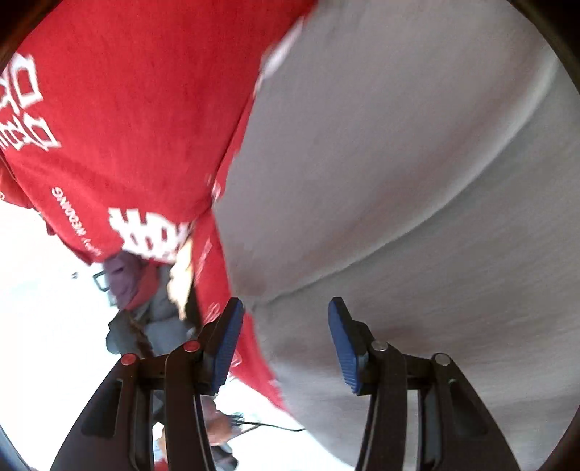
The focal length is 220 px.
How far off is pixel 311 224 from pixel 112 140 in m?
0.283

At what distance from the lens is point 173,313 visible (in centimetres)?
76.7

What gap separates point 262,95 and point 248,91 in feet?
0.083

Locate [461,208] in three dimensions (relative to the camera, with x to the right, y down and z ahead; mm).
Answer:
(85, -19, 82)

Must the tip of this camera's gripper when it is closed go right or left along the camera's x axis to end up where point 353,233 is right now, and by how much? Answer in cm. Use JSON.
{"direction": "right", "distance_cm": 4.4}

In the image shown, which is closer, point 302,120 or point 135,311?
point 302,120

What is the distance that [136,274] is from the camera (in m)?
0.705

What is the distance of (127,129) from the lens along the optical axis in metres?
0.198

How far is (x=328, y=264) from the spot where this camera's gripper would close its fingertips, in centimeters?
5.5

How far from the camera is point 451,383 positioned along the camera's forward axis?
51 millimetres

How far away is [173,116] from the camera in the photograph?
21.1cm

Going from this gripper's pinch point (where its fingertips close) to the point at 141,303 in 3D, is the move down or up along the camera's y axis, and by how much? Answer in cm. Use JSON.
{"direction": "down", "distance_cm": 18.3}

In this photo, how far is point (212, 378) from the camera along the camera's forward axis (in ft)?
0.207

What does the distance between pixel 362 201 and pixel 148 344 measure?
272 millimetres

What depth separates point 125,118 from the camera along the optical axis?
0.588 feet

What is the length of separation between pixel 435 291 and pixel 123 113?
1.078 feet

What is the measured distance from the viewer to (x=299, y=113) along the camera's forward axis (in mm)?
174

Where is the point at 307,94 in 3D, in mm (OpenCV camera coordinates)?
(19, -134, 163)

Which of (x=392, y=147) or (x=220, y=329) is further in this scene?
(x=392, y=147)

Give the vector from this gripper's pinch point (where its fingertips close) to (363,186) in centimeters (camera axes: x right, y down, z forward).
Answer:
(4.8, -7.6, 0.4)

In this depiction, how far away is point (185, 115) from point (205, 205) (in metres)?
0.313

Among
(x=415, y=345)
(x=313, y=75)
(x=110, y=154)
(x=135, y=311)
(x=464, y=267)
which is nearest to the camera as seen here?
(x=464, y=267)

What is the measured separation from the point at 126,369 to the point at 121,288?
897mm

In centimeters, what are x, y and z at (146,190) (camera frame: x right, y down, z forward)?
(-25.5, -10.5, 34.4)

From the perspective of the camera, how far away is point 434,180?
9.2 cm

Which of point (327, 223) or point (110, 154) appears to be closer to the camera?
point (327, 223)

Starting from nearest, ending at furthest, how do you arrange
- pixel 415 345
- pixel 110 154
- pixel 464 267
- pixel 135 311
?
pixel 464 267
pixel 415 345
pixel 110 154
pixel 135 311
